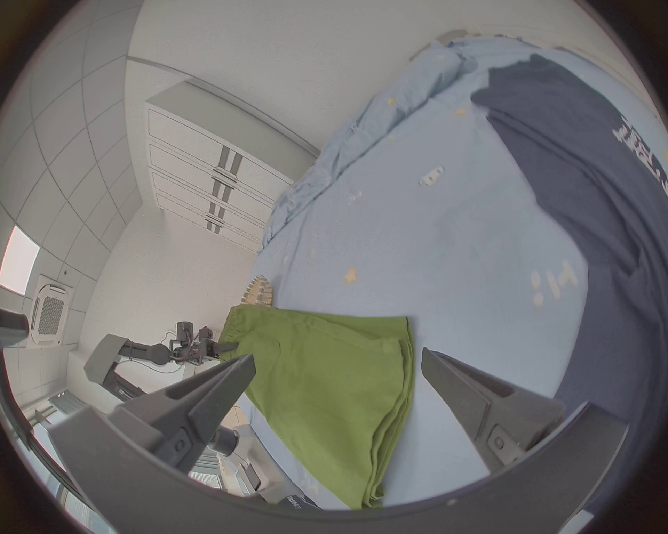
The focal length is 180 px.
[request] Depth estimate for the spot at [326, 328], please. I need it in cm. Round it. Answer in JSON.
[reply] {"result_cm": 32}
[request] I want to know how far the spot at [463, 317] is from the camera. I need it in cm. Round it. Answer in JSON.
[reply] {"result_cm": 16}
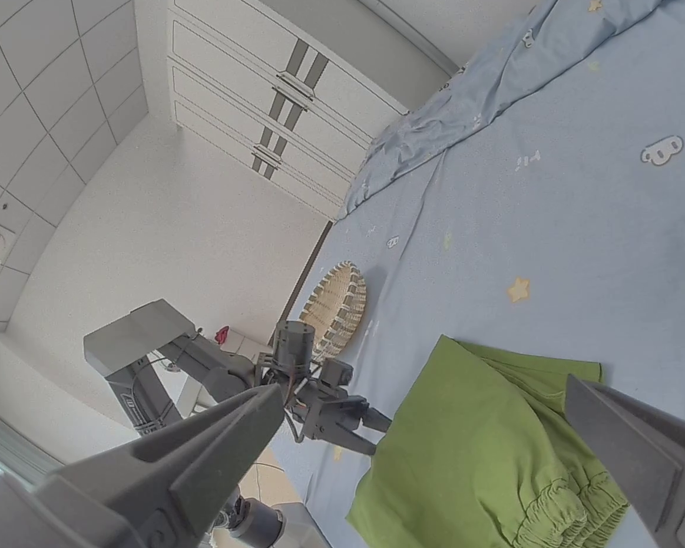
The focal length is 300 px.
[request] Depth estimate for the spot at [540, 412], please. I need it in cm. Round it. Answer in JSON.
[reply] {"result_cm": 22}
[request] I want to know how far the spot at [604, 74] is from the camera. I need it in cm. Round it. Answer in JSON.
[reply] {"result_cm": 31}
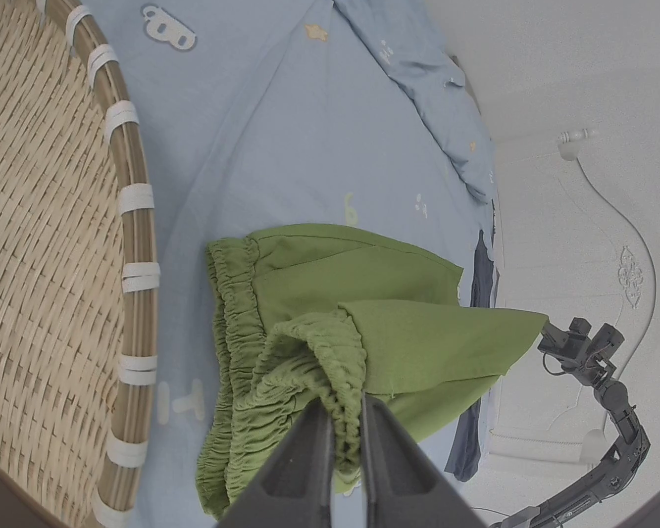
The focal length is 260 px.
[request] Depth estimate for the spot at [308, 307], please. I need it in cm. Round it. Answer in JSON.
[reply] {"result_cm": 20}
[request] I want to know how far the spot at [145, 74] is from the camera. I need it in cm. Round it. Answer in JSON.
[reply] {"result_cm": 12}
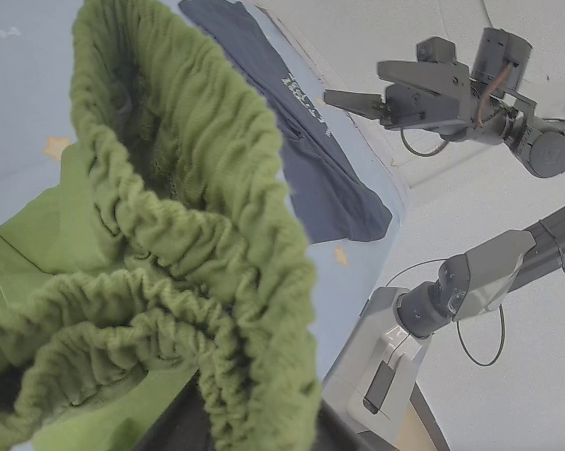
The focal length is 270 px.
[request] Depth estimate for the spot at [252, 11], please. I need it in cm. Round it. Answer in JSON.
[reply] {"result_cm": 64}
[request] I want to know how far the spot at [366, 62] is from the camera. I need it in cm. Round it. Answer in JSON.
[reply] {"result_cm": 68}
